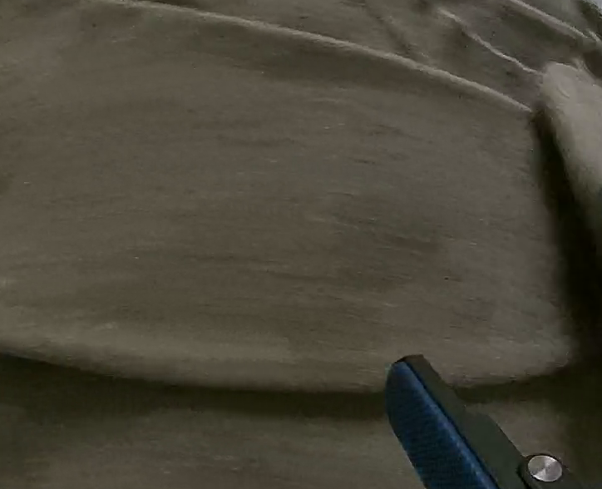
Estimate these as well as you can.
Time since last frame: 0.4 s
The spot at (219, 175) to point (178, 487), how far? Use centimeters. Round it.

10 cm.

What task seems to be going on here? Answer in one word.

Folding

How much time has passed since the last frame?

0.4 s

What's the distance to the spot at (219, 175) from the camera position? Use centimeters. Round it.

16 cm.

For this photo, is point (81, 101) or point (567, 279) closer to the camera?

Point (81, 101).

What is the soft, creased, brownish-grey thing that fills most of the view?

a piece of fabric

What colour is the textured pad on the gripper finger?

The textured pad is blue.

